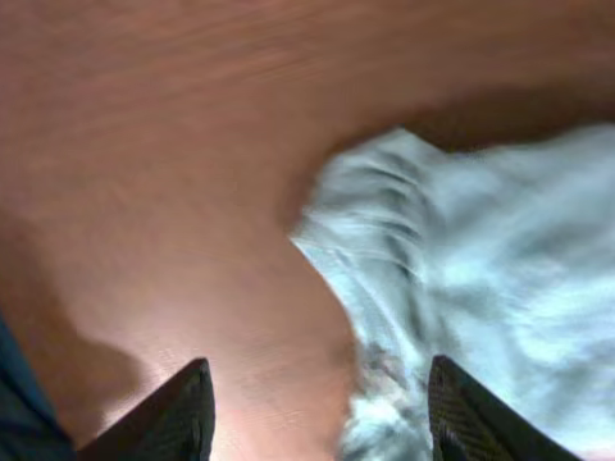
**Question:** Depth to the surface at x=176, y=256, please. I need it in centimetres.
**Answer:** 22.7 centimetres.

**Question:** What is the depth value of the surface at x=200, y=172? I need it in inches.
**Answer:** 8.3 inches, roughly.

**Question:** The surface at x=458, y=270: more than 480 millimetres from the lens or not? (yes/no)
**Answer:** no

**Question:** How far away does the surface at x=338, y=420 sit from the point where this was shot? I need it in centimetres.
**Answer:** Its depth is about 26.4 centimetres.

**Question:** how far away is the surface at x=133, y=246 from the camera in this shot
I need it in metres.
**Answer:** It's 0.225 metres away.

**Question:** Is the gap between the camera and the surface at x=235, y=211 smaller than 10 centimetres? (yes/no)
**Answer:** no

